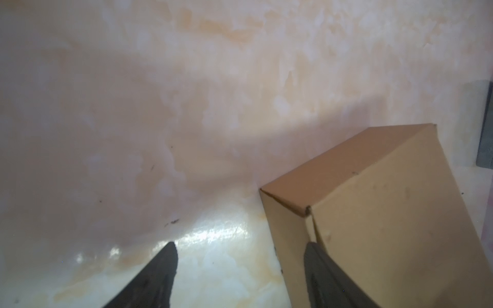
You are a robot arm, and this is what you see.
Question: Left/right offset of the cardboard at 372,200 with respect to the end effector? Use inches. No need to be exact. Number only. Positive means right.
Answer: 3

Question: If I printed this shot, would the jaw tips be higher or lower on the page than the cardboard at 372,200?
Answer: lower

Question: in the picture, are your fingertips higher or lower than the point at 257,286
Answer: higher

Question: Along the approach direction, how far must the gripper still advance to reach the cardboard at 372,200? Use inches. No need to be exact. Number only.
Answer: 1

